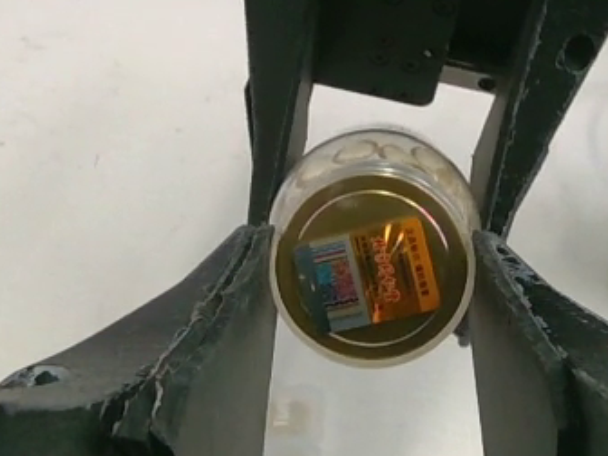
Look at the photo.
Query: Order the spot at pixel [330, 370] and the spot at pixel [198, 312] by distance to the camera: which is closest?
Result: the spot at pixel [198, 312]
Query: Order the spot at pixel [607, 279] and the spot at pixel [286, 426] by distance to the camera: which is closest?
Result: the spot at pixel [286, 426]
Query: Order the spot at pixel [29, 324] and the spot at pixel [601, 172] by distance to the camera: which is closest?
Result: the spot at pixel [29, 324]
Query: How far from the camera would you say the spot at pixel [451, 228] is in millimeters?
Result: 135 millimetres
